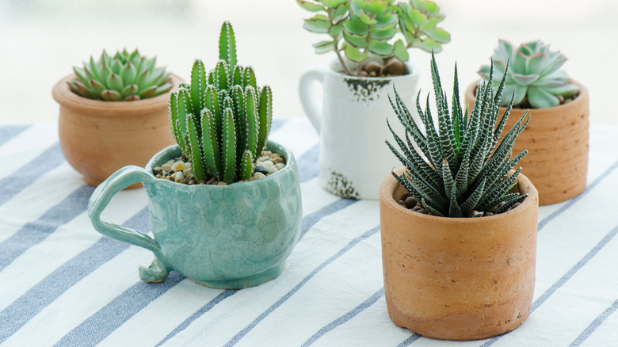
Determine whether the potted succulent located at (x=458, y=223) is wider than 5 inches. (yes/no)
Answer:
No
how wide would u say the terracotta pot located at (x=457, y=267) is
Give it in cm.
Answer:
Just about 8.3 centimeters.
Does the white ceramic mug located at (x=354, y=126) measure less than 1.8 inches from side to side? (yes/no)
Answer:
No
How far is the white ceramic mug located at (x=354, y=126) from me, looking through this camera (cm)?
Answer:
Estimated at 79.4 centimeters.
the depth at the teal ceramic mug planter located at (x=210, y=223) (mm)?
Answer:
It's about 663 millimeters away.
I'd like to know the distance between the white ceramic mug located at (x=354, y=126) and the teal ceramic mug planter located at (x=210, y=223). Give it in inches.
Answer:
My estimate is 6.7 inches.
